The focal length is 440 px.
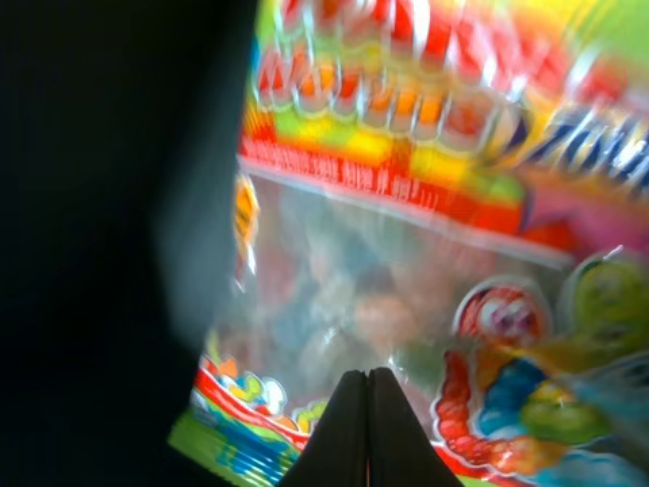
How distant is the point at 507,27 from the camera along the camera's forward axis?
90 mm

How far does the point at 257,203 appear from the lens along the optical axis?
120mm

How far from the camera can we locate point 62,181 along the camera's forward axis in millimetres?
132

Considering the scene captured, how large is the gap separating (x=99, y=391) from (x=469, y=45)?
0.17 metres

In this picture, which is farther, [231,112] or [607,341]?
[231,112]

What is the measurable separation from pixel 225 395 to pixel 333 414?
6.9 cm

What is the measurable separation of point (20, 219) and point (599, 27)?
5.91 inches

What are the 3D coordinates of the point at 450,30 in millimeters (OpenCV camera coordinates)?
(28, -47, 95)

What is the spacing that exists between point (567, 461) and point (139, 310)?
15.2 centimetres

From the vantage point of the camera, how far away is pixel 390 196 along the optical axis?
98 mm

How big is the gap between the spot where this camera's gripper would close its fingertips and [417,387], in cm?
1.8

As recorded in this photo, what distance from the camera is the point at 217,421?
0.14m

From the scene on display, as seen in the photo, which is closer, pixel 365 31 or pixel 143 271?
pixel 365 31

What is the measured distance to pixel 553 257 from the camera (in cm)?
8.5

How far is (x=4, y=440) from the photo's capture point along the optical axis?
142mm

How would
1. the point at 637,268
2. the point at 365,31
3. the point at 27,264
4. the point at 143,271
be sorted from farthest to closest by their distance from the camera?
the point at 143,271 > the point at 27,264 > the point at 365,31 > the point at 637,268

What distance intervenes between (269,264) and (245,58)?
0.07 meters

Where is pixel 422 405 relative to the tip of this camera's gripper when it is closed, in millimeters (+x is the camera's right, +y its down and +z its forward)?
(16, 5, 10)

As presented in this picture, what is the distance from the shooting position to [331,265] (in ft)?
0.36

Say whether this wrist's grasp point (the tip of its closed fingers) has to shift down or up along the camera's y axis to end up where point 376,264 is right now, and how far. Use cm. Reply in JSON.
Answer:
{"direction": "up", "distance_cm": 3.0}

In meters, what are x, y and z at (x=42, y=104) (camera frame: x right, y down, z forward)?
(-0.070, -0.035, 0.116)

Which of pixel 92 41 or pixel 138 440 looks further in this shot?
pixel 138 440

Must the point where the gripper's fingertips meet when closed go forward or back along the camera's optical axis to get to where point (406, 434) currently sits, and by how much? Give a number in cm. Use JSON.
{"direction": "back", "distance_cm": 2.7}

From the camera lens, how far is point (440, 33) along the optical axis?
0.315 ft

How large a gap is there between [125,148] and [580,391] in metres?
0.14

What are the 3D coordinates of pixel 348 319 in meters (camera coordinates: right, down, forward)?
(0.006, 0.019, 0.109)

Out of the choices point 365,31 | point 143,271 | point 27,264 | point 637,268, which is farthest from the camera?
point 143,271
